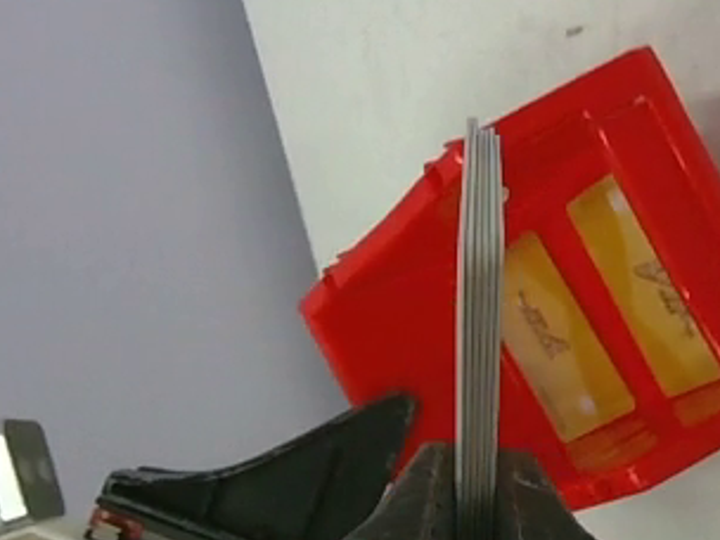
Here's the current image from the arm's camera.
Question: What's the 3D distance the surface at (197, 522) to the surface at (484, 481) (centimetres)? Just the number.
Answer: 25.8

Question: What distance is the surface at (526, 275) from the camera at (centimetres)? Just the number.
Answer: 38.4

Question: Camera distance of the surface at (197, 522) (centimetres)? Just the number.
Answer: 35.4

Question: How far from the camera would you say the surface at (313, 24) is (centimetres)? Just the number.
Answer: 65.0

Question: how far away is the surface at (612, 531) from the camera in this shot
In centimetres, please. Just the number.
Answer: 47.9

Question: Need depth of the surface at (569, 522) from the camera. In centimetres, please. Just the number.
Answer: 9.9

